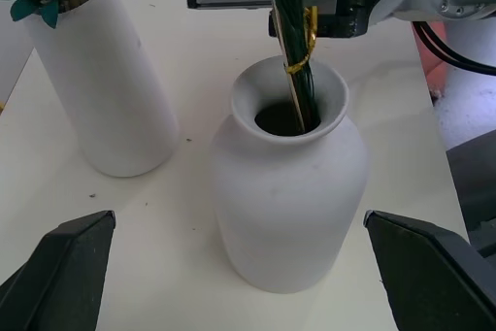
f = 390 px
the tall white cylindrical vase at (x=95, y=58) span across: 63 millimeters.
